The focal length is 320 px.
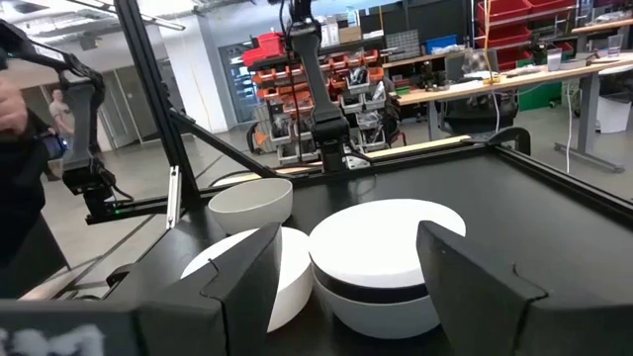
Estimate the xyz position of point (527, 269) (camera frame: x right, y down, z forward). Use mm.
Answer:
(253, 108, 381)

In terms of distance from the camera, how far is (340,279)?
289 mm

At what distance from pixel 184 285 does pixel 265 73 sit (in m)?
2.741

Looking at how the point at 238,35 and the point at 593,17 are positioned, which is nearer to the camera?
the point at 593,17

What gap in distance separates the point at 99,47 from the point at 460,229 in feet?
19.425

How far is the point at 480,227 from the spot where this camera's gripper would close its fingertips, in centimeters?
44.5

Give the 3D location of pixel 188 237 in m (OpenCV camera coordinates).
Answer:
(-0.262, 0.117, 0.645)

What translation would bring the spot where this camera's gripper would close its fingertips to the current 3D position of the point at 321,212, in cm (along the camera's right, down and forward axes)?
(-0.2, 4.7, 53.9)

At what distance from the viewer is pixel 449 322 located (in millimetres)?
84

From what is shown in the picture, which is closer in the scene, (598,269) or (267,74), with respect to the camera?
(598,269)

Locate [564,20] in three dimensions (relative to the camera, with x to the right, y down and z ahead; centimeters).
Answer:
(272.9, -176.8, 349.7)

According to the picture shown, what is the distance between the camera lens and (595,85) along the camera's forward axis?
2697 millimetres

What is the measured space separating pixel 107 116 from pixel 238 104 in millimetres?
2005

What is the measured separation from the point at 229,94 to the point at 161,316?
5811 millimetres

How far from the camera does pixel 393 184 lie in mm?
717

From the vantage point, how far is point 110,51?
15.571 ft

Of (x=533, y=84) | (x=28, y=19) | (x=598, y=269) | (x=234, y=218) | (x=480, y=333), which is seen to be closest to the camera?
(x=480, y=333)

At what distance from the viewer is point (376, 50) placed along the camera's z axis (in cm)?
237.8

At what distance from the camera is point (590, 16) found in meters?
3.585

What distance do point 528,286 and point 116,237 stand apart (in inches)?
145.28

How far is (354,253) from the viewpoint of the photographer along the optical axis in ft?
1.023

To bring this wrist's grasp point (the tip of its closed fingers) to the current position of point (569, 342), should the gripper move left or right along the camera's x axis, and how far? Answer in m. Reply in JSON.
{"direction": "right", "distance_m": 0.028}

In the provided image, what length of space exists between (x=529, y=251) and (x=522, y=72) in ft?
8.860

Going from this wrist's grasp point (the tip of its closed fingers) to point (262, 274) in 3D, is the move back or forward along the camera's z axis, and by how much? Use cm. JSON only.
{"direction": "back", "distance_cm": 2.9}

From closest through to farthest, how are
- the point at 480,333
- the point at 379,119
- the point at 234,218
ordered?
the point at 480,333 → the point at 234,218 → the point at 379,119

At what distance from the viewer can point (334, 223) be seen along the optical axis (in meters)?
0.382

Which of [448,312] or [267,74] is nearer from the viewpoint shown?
[448,312]
